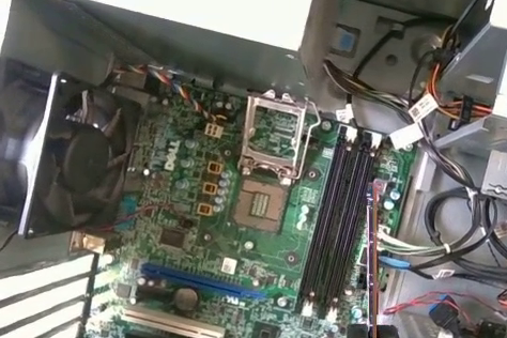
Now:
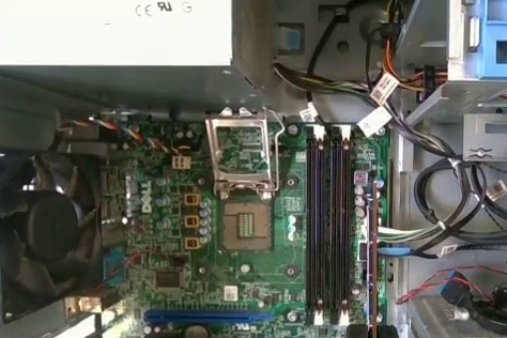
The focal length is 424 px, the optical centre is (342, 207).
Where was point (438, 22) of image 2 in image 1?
[490, 59]
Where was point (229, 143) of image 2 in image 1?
[263, 124]
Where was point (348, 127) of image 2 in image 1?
[379, 136]
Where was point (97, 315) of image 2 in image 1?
[96, 255]
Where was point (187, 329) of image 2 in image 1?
[179, 290]
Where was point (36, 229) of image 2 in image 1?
[72, 158]
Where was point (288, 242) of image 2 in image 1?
[295, 230]
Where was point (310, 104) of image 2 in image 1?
[348, 106]
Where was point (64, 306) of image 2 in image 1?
[70, 239]
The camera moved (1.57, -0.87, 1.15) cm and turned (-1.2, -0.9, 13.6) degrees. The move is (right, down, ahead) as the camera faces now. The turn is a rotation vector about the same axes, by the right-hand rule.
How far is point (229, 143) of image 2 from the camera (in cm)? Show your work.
Match in image 1: (263, 124)
Lens distortion: small
Without the rotation = (263, 124) rotated by (1.2, 0.9, -13.6) degrees = (251, 135)
Disparity in x = 251 - 229 = 22 px
Pixels from centre = 251 - 342 = -91 px
Depth = (focal length * move right - pixels from centre * move ahead) / disparity = (424 * 1.57 - (-91) * 1.15) / 22 = (665.68 - (-104.65)) / 22 = 770.33 / 22 = 35.0 cm
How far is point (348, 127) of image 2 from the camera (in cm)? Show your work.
Match in image 1: (379, 136)
Lens distortion: small
Without the rotation = (379, 136) rotated by (1.2, 0.9, -13.6) degrees = (367, 119)
Disparity in x = 367 - 348 = 19 px
Pixels from centre = 367 - 342 = 25 px
Depth = (focal length * move right - pixels from centre * move ahead) / disparity = (424 * 1.57 - 25 * 1.15) / 19 = (665.68 - 28.75) / 19 = 636.93 / 19 = 33.5 cm
